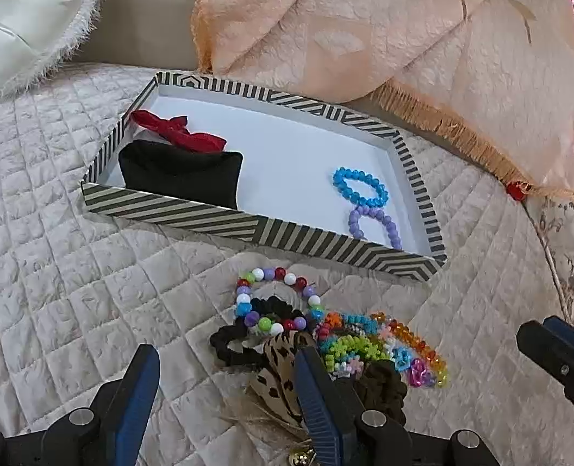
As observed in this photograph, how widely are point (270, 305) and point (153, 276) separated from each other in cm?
9.0

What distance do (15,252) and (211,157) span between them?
7.19 inches

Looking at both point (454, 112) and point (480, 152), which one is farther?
point (480, 152)

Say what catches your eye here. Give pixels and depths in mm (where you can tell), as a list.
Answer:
- black scrunchie (233, 353): 198 mm
- red bow (178, 130)
- leopard bow (279, 377): 187 mm
- multicolour bead bracelet (273, 301)
- striped tray (262, 233): 269 mm

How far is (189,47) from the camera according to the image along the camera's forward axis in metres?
0.486

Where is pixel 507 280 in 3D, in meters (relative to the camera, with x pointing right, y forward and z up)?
(0.300, 0.376, -0.050)

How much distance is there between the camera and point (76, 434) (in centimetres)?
5.6

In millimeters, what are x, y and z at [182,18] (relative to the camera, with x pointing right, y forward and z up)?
(-149, 452, 360)

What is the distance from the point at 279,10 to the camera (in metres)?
0.410

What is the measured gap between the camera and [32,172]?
0.876 feet

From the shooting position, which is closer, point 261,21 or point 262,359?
point 262,359

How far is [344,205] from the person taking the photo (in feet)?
1.150

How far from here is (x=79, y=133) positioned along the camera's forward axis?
32.3cm

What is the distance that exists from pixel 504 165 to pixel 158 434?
718 millimetres

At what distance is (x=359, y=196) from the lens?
353mm

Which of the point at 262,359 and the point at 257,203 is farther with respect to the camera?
the point at 257,203

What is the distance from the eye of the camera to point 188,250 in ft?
0.851

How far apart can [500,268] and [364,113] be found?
1.046 ft
